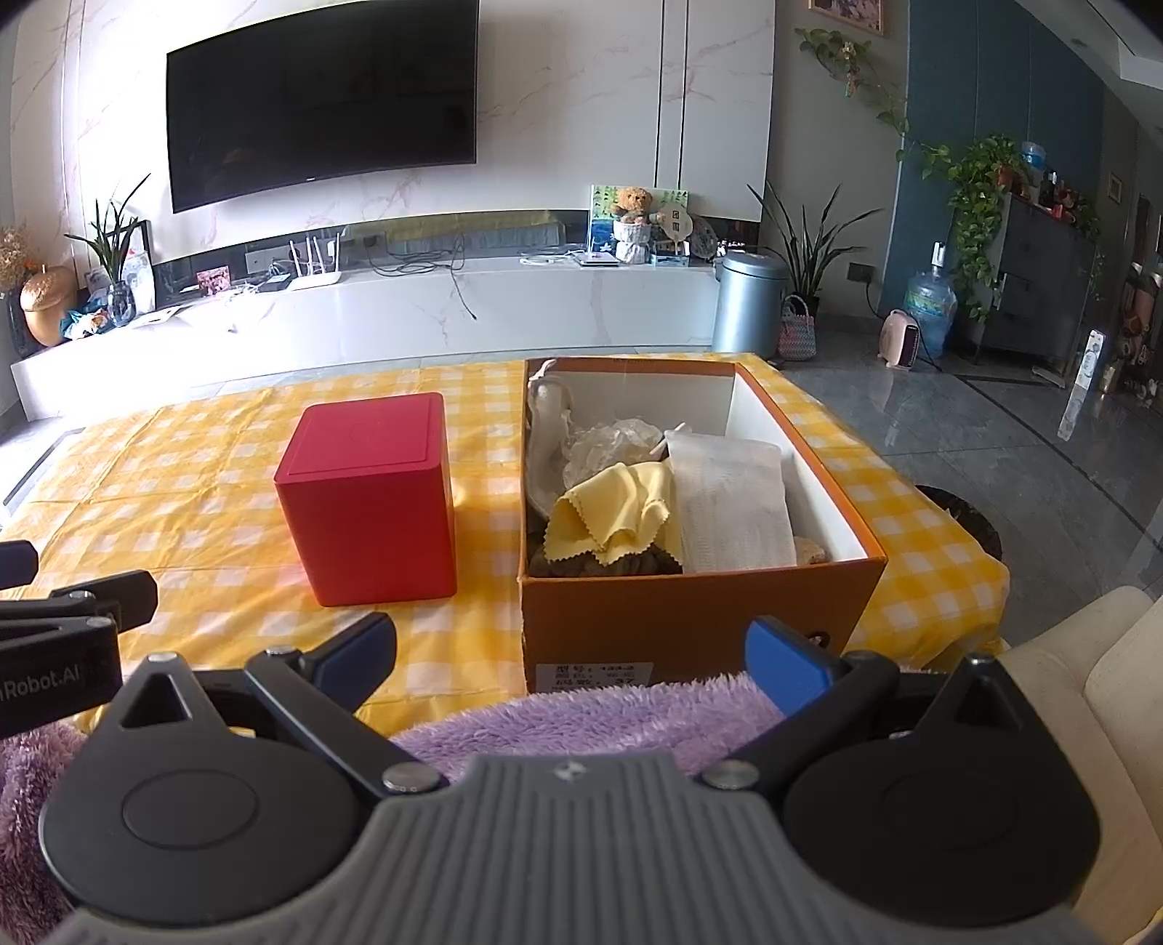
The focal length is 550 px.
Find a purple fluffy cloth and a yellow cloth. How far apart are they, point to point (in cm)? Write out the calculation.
Purple fluffy cloth: at (582, 720), depth ≈ 22.6 cm
Yellow cloth: at (611, 520), depth ≈ 33.8 cm
Offset across the image ≈ 8.5 cm
Depth offset = 33.8 − 22.6 = 11.2 cm
Total distance = √(offset across the image² + depth offset²) = √(8.5² + 11.2²) = 14.1 cm
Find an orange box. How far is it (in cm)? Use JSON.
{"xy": [698, 618], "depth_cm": 28.6}
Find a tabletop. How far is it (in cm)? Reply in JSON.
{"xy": [219, 466], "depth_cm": 54.4}
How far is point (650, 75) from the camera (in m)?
1.625
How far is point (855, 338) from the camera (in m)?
2.290
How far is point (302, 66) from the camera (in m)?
1.283
